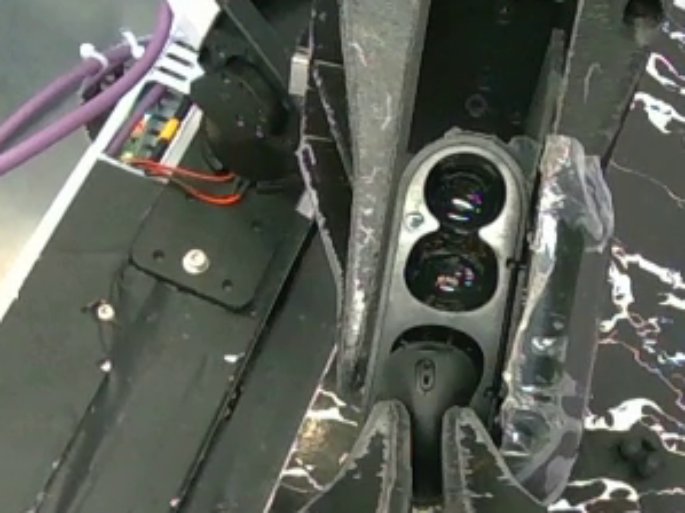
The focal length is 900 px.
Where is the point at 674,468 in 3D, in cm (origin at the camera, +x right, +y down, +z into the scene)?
(19.7, 12.6, 51.0)

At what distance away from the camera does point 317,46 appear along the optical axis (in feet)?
0.678

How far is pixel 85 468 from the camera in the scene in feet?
1.496

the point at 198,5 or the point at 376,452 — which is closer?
the point at 376,452

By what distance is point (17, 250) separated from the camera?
49.7 centimetres

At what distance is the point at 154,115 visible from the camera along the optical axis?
54.6cm

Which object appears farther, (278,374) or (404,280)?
(278,374)

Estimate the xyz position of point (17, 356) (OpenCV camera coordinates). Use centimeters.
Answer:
(-16.4, 5.1, 47.1)

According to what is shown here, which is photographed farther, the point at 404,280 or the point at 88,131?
the point at 88,131

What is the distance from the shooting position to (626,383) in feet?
1.725

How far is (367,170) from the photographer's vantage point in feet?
0.558

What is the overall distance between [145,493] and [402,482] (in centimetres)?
36.5

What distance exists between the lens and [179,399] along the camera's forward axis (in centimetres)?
47.7

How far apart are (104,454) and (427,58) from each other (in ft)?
1.059

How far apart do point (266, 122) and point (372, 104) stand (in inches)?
9.97

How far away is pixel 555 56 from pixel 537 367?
0.224 ft

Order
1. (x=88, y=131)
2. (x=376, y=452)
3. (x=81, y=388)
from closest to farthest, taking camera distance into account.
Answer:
(x=376, y=452)
(x=81, y=388)
(x=88, y=131)

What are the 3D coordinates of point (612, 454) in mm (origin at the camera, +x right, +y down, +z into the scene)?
(158, 116, 507)

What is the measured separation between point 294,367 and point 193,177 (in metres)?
0.122

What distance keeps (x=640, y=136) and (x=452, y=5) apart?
0.440 m

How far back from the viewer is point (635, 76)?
17.1 centimetres

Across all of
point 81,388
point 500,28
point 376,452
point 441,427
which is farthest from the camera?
point 81,388

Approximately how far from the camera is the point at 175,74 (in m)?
0.555
